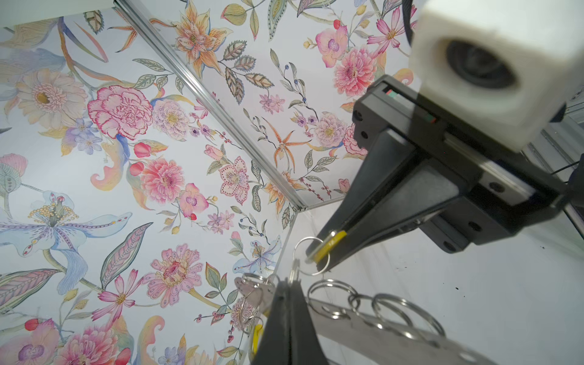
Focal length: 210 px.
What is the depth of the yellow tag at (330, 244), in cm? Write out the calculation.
Actual size ≈ 2.2 cm
Opposite edges: (314, 261), (344, 231)
Apparent size = √((344 - 314)² + (261 - 231)²) = 42 px
Depth = focal length × actual size / apparent size = 210 × 2.2 / 42 = 11.0 cm
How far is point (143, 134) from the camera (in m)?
0.622
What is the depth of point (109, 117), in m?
0.572
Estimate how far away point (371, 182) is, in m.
0.107
